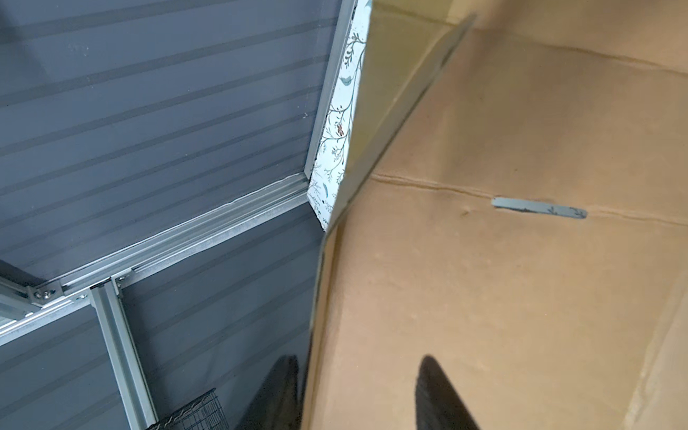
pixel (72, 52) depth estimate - 28.6 centimetres
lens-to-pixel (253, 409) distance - 8.0 centimetres
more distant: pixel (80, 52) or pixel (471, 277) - pixel (80, 52)
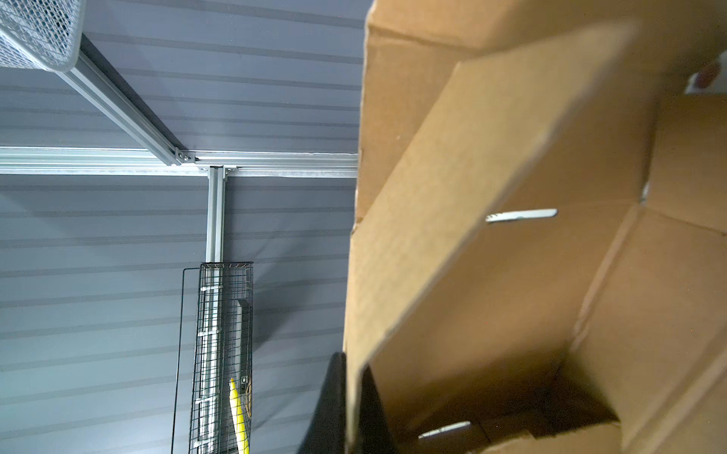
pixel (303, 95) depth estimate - 44.3 centimetres
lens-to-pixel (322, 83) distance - 41.6 centimetres
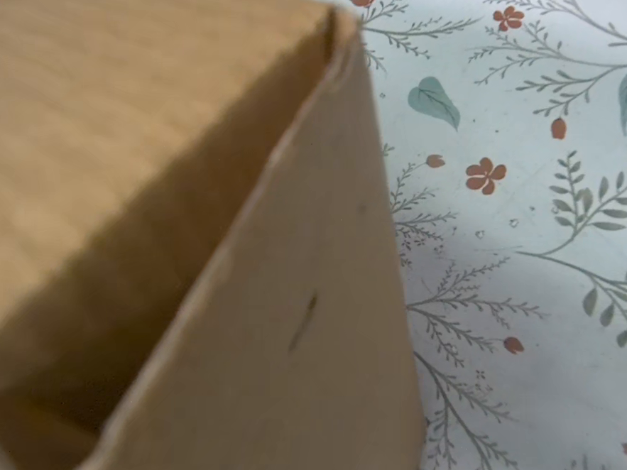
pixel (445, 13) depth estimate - 24.0 centimetres
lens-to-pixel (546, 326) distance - 16.9 centimetres
